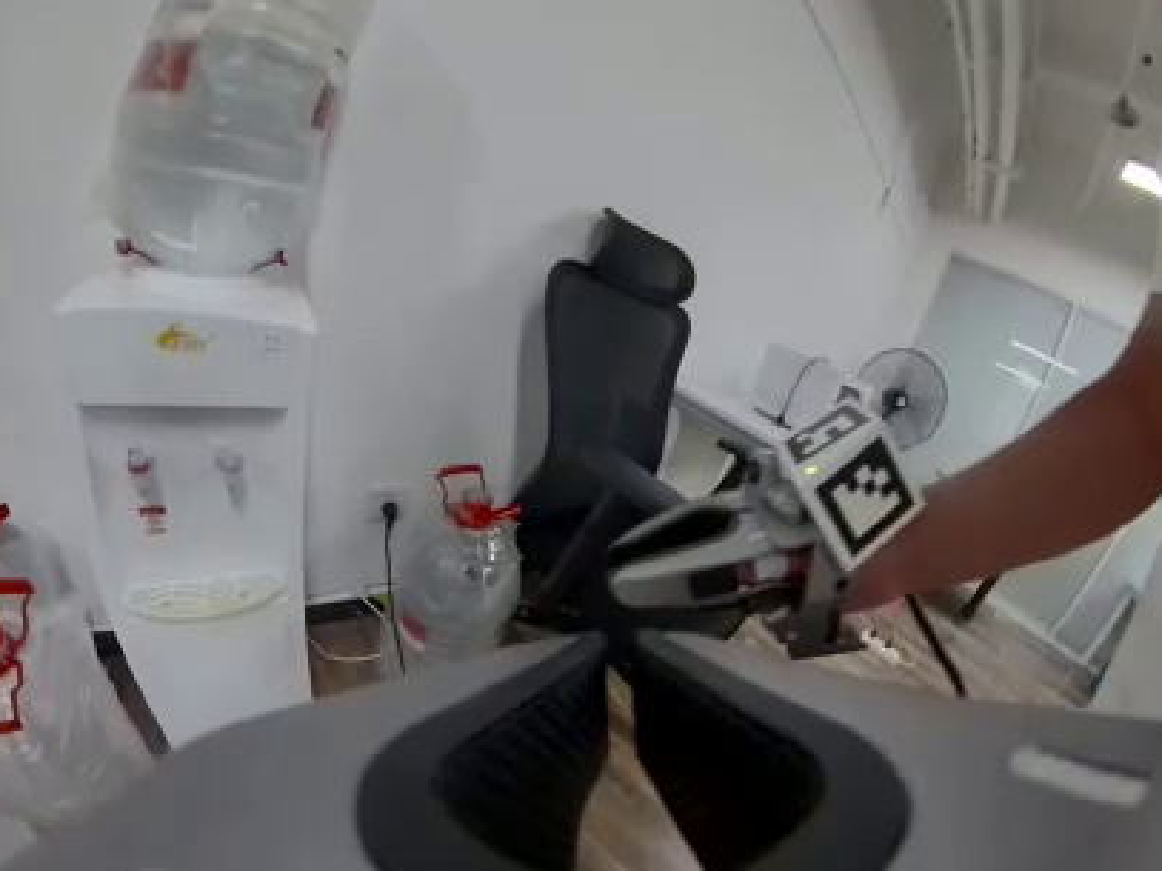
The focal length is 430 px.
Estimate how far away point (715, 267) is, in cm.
127.1
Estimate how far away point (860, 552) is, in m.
0.219
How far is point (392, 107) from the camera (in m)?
0.571
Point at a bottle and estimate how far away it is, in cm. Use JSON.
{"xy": [458, 578], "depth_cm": 76.6}
